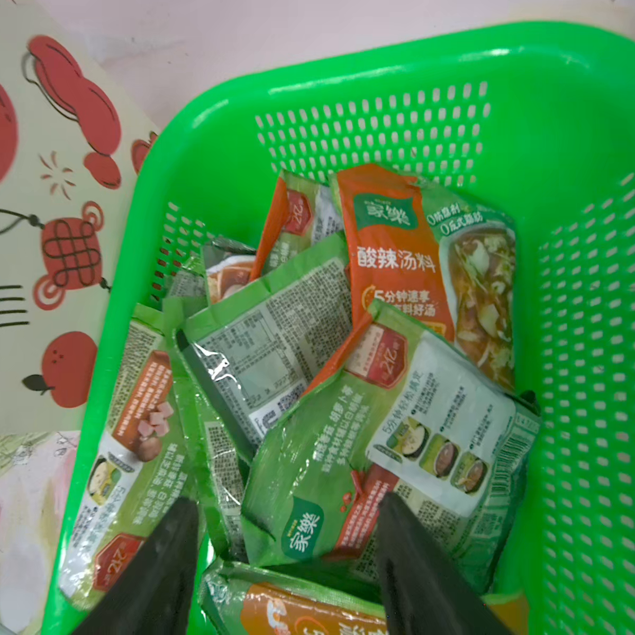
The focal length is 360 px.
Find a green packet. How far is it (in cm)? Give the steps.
Location: (402, 422)
Edge pixels: (353, 582), (435, 332)
Apparent span = √((435 - 353)² + (582 - 332)²) = 263 px
Real span ≈ 11.7 cm
Depth = focal length · real span / apparent span = 360 · 11.7 / 263 = 16.0 cm
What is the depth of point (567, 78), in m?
0.16
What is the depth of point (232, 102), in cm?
21.9
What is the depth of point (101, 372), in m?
0.20
